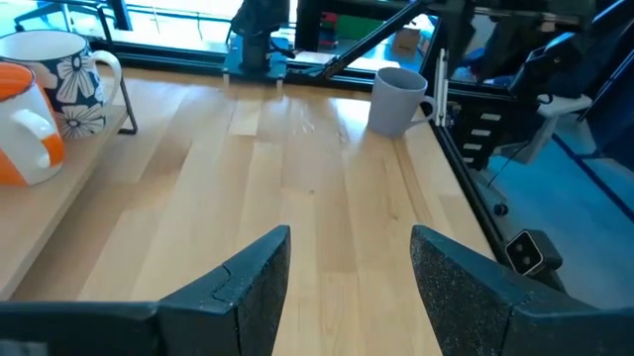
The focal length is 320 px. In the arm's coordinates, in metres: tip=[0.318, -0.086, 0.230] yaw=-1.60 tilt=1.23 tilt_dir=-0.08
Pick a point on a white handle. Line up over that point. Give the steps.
White handle: at (100, 55)
Going straight down, the gripper lands: below the picture
Offset right in the picture: about -0.255 m
Offset up in the picture: about 0.299 m
Picture right, in the arm's axes = (cos(yaw), sin(yaw)) = (cos(-1.60), sin(-1.60)) = (-0.029, -1.000)
Picture up, in the arm's axes = (-sin(yaw), cos(yaw)) = (1.000, -0.029)
Move = offset right * picture right + offset up * picture up = -0.255 * (-0.029, -1.000) + 0.299 * (1.000, -0.029) = (0.306, 0.246) m
New position = tip + move = (0.318, -0.086) + (0.306, 0.246) = (0.624, 0.160) m
Distance to move = sqrt(0.306^2 + 0.246^2) = 0.393 m
Lined up to begin with (within 0.02 m)? 0.393 >= 0.02, so no
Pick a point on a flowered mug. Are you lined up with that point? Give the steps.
Flowered mug: at (53, 52)
Going straight down, the gripper lands: below the picture
Offset right in the picture: about -0.288 m
Offset up in the picture: about 0.276 m
Picture right, in the arm's axes = (cos(yaw), sin(yaw)) = (cos(-1.60), sin(-1.60)) = (-0.029, -1.000)
Picture up, in the arm's axes = (-sin(yaw), cos(yaw)) = (1.000, -0.029)
Move = offset right * picture right + offset up * picture up = -0.288 * (-0.029, -1.000) + 0.276 * (1.000, -0.029) = (0.284, 0.280) m
New position = tip + move = (0.318, -0.086) + (0.284, 0.280) = (0.602, 0.194) m
Distance to move = sqrt(0.284^2 + 0.280^2) = 0.399 m
Lined up (within 0.02 m)? 0.399 >= 0.02, so no
